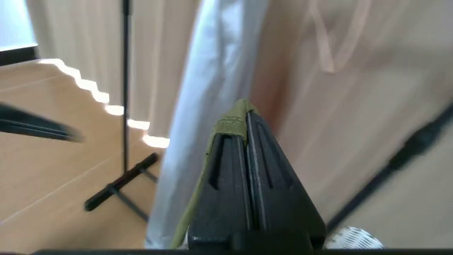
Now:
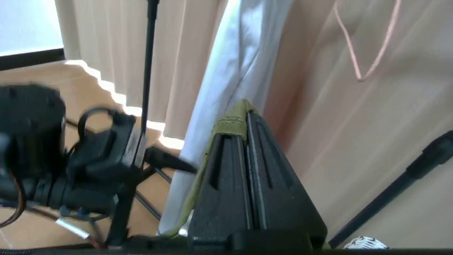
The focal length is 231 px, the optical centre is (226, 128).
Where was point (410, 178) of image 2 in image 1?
[391, 170]
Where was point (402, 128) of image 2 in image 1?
[382, 120]
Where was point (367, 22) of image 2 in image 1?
[346, 16]
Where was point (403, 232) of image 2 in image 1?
[385, 220]
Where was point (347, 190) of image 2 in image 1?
[331, 182]
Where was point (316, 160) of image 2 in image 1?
[300, 154]
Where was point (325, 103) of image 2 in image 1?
[308, 97]
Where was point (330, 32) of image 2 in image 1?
[311, 27]
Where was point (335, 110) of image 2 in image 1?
[318, 104]
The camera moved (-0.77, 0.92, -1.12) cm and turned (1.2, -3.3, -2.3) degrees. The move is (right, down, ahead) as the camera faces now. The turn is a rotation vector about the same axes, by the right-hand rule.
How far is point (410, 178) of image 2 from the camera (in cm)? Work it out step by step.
In image 1: (391, 170)
Lens distortion: small
Corrected for the turn = (391, 170) rotated by (-1.2, 3.3, 2.3) degrees = (411, 184)
Parallax in y = 184 - 178 = 6 px, too small to triangulate
Estimated depth ≈ 39.6 cm
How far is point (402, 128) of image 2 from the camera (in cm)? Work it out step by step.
In image 1: (382, 120)
Lens distortion: small
Corrected for the turn = (382, 120) rotated by (-1.2, 3.3, 2.3) degrees = (402, 131)
Parallax in y = 131 - 128 = 3 px, too small to triangulate
Estimated depth ≈ 59.6 cm
